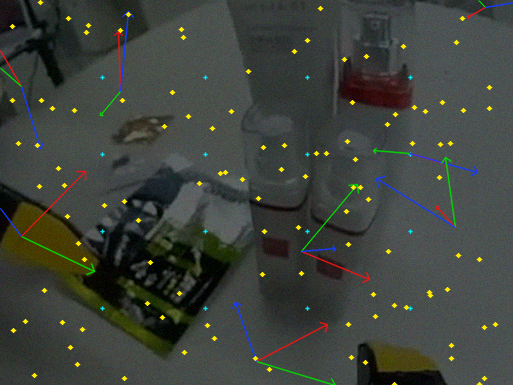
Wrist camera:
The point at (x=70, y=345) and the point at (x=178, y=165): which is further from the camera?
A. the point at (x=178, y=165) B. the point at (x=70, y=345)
A.
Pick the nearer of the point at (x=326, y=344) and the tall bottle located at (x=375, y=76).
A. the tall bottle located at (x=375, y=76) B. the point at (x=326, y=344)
A.
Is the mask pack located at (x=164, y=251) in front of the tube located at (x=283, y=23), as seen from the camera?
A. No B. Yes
A.
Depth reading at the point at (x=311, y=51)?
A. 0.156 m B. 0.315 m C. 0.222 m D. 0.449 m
A.
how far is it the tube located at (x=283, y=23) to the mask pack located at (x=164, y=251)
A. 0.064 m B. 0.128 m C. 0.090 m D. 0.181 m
D.
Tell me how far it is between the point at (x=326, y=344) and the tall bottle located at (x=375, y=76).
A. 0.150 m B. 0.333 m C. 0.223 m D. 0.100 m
A.
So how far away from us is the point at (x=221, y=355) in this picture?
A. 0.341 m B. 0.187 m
B.
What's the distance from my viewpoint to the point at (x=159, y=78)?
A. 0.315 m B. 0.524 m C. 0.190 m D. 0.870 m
B.
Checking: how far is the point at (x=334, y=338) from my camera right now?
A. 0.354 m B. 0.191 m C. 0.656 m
B.
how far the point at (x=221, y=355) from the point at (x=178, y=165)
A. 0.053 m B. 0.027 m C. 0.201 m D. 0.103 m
C.
